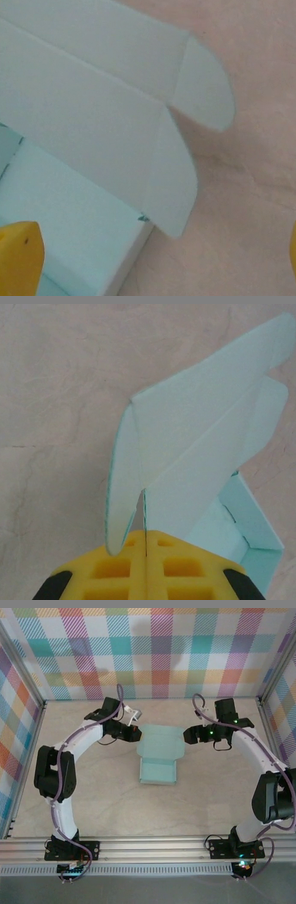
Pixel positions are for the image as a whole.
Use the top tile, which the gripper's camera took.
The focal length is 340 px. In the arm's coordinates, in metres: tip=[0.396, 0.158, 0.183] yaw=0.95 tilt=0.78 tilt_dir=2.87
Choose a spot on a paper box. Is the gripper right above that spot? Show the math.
Paper box: pixel (61, 102)
Spot straight below the gripper: (239, 214)
Gap right in the picture ≈ -0.092 m
Gap up in the picture ≈ 0.070 m
Picture right, in the arm's axes = (cos(yaw), sin(yaw)) = (cos(0.95), sin(0.95)) = (0.582, 0.813)
Picture up, in the arm's axes = (-sin(yaw), cos(yaw)) = (-0.813, 0.582)
Move = gap right × picture right + gap up × picture up = -0.092 × (0.582, 0.813) + 0.070 × (-0.813, 0.582) = (-0.110, -0.034) m
New position = tip + move = (0.396, 0.158) + (-0.110, -0.034) = (0.286, 0.124) m
Length of the move = √((-0.110)² + (-0.034)²) = 0.115 m
Lined up (within 0.02 m)? 0.115 ≥ 0.02, so no
